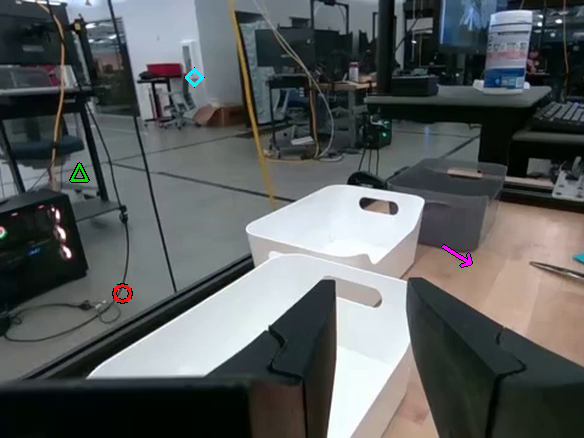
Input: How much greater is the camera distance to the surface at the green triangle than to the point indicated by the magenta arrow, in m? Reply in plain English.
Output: Close to 3.38 metres.
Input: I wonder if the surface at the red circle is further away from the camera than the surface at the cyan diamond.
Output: no
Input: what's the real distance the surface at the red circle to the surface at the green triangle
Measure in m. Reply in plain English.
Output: Straight line: 2.20 metres.
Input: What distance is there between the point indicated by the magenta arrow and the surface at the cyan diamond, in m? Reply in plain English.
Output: My estimate is 6.47 metres.
